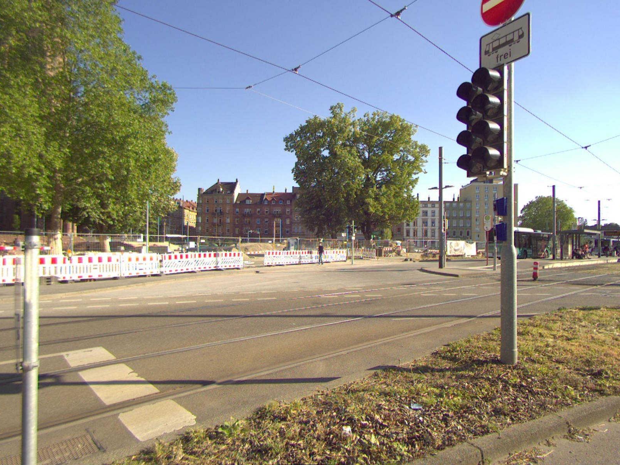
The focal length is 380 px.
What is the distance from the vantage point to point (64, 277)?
49.8 feet

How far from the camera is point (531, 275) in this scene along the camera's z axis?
16.9m

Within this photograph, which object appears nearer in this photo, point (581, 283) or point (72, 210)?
point (581, 283)

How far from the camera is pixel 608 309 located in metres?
7.51

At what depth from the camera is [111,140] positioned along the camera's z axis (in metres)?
26.0

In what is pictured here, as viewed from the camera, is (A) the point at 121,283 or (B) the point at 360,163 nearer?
(A) the point at 121,283

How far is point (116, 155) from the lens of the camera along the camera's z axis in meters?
29.0

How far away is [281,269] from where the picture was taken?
2249 centimetres

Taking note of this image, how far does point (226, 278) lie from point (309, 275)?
144 inches

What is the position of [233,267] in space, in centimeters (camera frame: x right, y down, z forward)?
(-480, 210, 2400)

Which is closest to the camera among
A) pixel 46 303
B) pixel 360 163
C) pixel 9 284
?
pixel 46 303

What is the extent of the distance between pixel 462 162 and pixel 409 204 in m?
51.3

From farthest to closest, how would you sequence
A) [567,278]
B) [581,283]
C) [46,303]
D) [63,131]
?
[63,131] → [567,278] → [581,283] → [46,303]

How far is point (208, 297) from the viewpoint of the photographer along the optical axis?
397 inches

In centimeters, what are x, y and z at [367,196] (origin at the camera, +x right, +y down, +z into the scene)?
(746, -447, 4969)

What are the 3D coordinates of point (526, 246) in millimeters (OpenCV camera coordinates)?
(22091, 1393, 39198)

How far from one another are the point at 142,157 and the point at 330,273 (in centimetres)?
1827

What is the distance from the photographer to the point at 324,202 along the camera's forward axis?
52.7 m

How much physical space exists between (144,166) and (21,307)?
2621 cm

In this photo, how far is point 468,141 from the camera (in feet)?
14.6

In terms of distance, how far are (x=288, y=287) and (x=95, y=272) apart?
942 cm

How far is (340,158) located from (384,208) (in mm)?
8839
